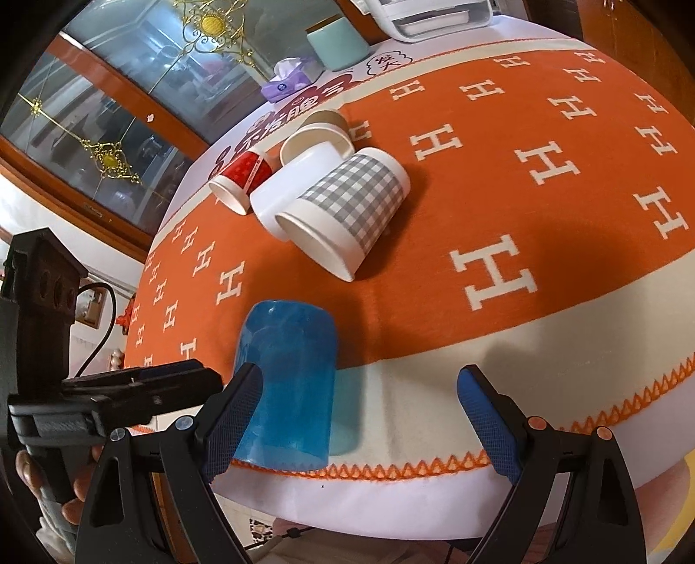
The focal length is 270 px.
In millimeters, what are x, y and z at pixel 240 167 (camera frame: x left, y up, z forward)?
(151, 168, 289)

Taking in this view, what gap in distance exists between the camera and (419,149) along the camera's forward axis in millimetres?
226

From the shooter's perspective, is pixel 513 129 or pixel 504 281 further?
pixel 513 129

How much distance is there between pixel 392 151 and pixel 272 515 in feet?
1.200

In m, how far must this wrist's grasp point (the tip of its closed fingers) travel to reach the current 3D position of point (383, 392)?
0.046

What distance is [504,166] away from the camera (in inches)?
6.98

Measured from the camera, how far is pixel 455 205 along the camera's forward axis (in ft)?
0.616

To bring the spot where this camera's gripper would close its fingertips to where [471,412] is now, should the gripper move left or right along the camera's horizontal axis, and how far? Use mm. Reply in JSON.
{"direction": "right", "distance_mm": 46}

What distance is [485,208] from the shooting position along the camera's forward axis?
0.175 metres

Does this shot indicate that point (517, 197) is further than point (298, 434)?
Yes

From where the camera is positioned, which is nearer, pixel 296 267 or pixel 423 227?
pixel 423 227

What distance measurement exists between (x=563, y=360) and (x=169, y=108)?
3.465 ft

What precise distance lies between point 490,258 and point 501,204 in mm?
48

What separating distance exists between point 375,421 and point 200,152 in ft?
3.213

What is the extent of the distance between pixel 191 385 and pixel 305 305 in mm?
87

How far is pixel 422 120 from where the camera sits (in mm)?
242

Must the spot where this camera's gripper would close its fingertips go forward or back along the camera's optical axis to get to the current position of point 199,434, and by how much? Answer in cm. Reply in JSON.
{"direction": "back", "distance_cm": 6.4}

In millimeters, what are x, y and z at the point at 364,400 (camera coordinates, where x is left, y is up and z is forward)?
(-4, -68, 169)

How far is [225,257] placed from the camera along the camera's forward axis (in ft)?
1.049

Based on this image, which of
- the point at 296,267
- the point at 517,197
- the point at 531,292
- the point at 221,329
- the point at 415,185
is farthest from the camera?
the point at 221,329

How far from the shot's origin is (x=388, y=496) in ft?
0.447

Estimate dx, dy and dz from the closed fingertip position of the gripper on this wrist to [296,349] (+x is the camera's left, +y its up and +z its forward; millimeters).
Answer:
(38, 6, 25)

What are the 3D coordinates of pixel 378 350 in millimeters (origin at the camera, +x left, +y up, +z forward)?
(-14, -35, 177)

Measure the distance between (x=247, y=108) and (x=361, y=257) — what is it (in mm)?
821

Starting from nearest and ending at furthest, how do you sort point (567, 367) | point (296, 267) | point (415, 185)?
point (567, 367), point (415, 185), point (296, 267)

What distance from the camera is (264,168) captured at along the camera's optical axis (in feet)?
1.008

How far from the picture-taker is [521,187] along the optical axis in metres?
0.165
